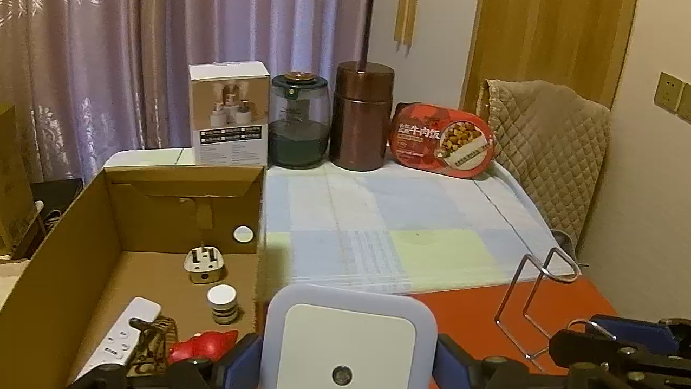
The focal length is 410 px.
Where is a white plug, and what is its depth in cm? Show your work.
Position in the image: (203, 265)
Endpoints: (184, 269), (224, 261)
Span in the image = sqrt((224 - 184)^2 + (269 - 261)^2) = 41 px
Actual span: about 4.9 cm
Distance = focal length * actual span / span in the image = 410 * 4.9 / 41 = 49.0 cm
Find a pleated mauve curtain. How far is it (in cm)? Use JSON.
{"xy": [152, 23], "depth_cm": 116.3}
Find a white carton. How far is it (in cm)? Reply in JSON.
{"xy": [227, 120], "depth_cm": 63.2}
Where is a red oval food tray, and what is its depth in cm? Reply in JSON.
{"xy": [442, 138], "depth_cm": 75.1}
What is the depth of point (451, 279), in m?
0.523
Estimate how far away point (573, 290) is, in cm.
52.5
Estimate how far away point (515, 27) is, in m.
0.745
